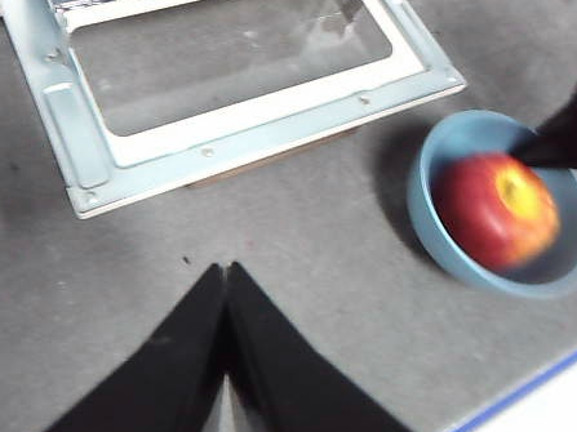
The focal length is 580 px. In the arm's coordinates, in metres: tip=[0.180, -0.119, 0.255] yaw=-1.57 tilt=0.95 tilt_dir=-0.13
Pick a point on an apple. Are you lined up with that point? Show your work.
Apple: pixel (496, 208)
Going straight down, the gripper lands at: (150, 428)
Offset right in the picture ~ 0.197 m
Offset up in the picture ~ 0.117 m
Picture right, in the arm's axes = (cos(yaw), sin(yaw)) = (cos(-1.57), sin(-1.57)) = (0.001, -1.000)
Picture up, in the arm's axes = (-sin(yaw), cos(yaw)) = (1.000, 0.001)
Move = offset right * picture right + offset up * picture up = 0.197 * (0.001, -1.000) + 0.117 * (1.000, 0.001) = (0.117, -0.197) m
Goal = tip + move = (0.180, -0.119) + (0.117, -0.197) = (0.297, -0.316) m
Length of the move = sqrt(0.117**2 + (-0.197)**2) = 0.229 m
Lined up (within 0.02 m)? 0.229 >= 0.02, so no
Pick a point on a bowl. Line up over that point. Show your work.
Bowl: pixel (467, 133)
Going straight down, the gripper lands at: (150, 428)
Offset right in the picture ~ 0.208 m
Offset up in the picture ~ 0.187 m
Picture right, in the arm's axes = (cos(yaw), sin(yaw)) = (cos(-1.57), sin(-1.57)) = (0.001, -1.000)
Picture up, in the arm's axes = (-sin(yaw), cos(yaw)) = (1.000, 0.001)
Move = offset right * picture right + offset up * picture up = 0.208 * (0.001, -1.000) + 0.187 * (1.000, 0.001) = (0.187, -0.208) m
Goal = tip + move = (0.180, -0.119) + (0.187, -0.208) = (0.367, -0.327) m
Length of the move = sqrt(0.187**2 + (-0.208)**2) = 0.280 m
Lined up before moving (within 0.02 m)? 0.280 >= 0.02, so no
